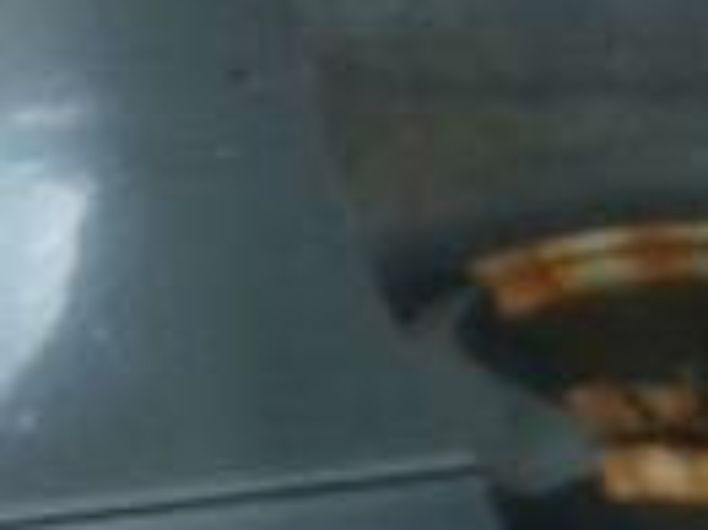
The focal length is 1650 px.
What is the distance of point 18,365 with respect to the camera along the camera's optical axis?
108mm

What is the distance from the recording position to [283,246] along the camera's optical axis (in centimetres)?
10.5

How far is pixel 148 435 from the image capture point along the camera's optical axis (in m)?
0.11

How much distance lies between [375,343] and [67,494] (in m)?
0.02

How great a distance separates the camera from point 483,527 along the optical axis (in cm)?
10.4

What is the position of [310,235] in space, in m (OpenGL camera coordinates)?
(-0.003, 0.002, -0.104)

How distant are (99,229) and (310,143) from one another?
14mm

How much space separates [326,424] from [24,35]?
1.19 inches

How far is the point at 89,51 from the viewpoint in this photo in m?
0.11

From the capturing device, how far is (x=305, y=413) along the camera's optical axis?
10.5 cm

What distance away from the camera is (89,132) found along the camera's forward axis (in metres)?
0.11

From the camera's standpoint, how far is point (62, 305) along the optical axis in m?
0.11

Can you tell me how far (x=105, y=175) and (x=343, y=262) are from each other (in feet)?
0.05

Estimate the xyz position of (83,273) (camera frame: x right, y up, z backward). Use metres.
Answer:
(-0.017, -0.001, -0.107)

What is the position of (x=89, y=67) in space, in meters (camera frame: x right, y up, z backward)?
(-0.016, 0.012, -0.107)

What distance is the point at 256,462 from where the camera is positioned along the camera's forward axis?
10.5cm
